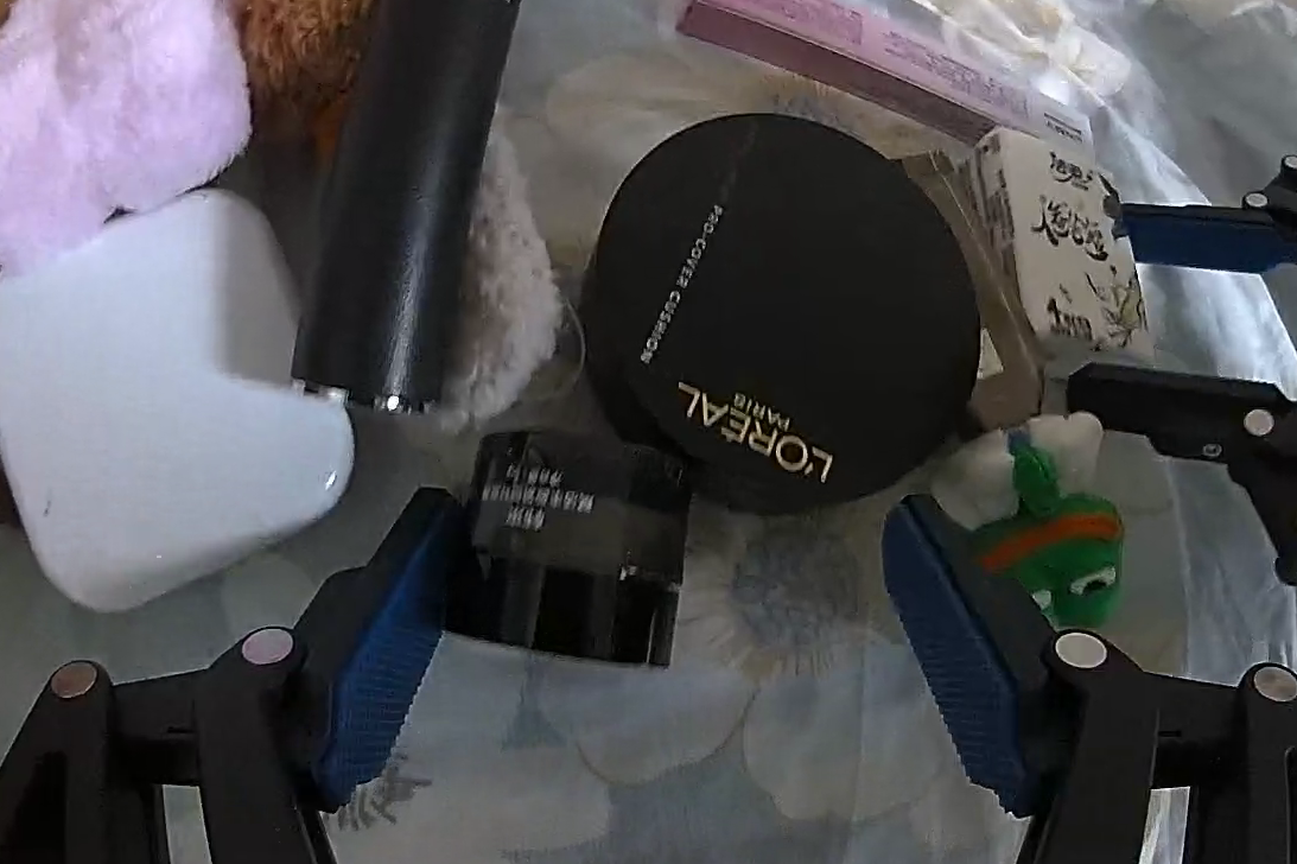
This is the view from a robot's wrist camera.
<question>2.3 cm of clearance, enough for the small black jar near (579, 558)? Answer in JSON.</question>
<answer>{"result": false}</answer>
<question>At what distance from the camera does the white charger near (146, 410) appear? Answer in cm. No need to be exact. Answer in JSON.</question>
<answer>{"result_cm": 10}</answer>
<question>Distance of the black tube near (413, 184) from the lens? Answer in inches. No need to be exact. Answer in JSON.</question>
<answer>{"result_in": 4}</answer>
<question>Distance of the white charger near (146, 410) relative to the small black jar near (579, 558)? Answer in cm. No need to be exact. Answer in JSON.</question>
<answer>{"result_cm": 8}</answer>
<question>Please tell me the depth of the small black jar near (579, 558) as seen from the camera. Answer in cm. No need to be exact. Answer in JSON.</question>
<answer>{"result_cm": 11}</answer>
